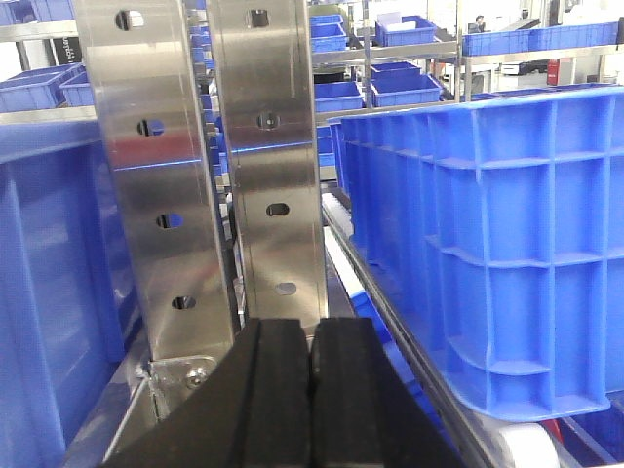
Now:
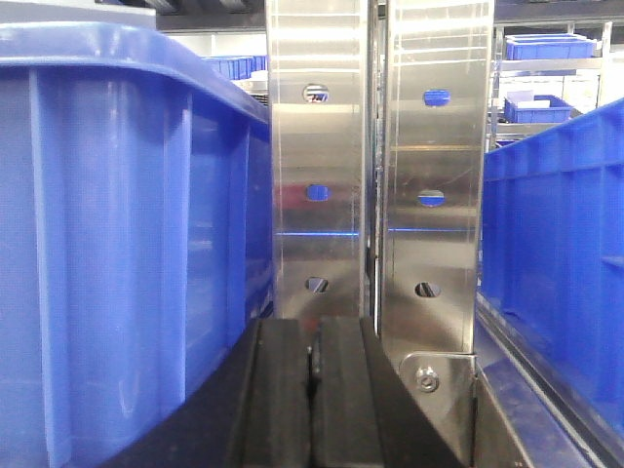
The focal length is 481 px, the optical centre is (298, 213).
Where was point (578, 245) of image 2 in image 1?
[412, 219]
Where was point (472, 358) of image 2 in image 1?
hidden
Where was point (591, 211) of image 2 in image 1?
[417, 193]
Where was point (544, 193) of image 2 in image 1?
[387, 166]
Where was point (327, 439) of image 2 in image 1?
on the gripper
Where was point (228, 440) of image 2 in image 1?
on the gripper
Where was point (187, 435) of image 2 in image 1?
on the gripper
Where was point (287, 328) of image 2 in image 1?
on the gripper
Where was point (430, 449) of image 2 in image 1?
on the gripper
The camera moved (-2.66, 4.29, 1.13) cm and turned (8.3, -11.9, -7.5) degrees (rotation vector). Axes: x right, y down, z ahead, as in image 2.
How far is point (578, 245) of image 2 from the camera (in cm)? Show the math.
Same point in image 1: (412, 219)
Lens distortion: small
Corrected for the turn = (412, 219) rotated by (-8.3, 11.9, 7.5) degrees = (520, 316)
Parallax in y = 316 - 245 = 71 px
Pixels from centre = 316 - 213 = 103 px
Depth = (focal length * move down - pixels from centre * move ahead) / parallax = (481 * 4.29 - 103 * 1.13) / 71 = (2063.49 - 116.39) / 71 = 1947.1 / 71 = 27.4 cm
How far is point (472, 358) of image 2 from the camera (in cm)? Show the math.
Same point in image 1: hidden, so can't triangulate
Depth: about 18.6 cm
